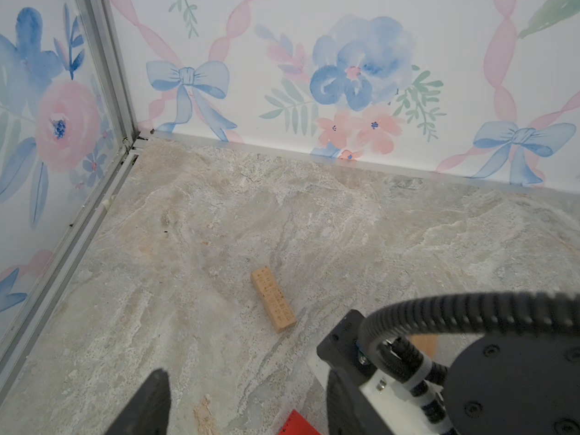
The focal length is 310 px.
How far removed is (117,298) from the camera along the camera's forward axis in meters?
0.348

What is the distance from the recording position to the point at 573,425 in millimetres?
107

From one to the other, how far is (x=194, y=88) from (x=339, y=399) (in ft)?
1.717

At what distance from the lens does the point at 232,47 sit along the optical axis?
1.516 ft

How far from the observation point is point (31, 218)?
1.176 ft

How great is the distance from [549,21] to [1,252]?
0.734 m

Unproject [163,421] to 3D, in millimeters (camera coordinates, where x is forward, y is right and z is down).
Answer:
(84, -36, 53)

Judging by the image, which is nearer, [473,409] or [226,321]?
[473,409]

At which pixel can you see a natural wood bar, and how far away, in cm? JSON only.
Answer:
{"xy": [273, 298], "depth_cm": 36.9}

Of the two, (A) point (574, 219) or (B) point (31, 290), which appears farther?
(A) point (574, 219)

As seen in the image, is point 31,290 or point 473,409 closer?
point 473,409

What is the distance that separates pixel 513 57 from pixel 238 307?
1.633 feet

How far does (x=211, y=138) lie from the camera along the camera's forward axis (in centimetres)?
57.6

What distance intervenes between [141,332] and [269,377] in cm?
14.8

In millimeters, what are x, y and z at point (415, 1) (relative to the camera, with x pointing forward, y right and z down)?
(423, 161, -267)

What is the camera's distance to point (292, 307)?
1.257 ft

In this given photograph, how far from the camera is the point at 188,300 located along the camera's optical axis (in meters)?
0.363

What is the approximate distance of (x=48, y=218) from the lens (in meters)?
0.387
